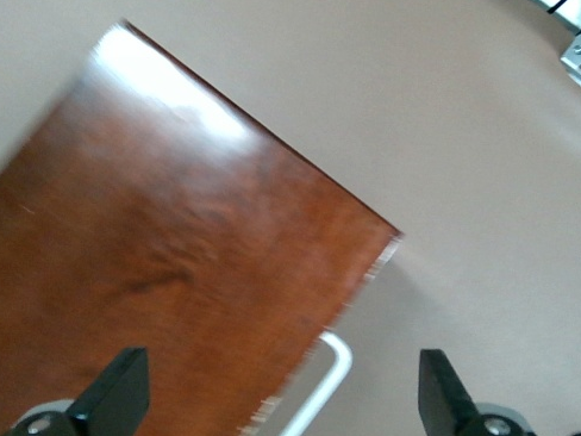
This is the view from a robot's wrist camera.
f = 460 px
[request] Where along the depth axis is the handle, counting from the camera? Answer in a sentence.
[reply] The picture puts the handle at a depth of 0.517 m.
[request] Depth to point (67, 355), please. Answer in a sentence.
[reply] Point (67, 355) has a depth from the camera of 0.324 m.
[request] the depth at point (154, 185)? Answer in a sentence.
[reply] The range from the camera to point (154, 185) is 0.328 m.
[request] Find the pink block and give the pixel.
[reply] I can't answer that: there isn't a pink block in the photo.
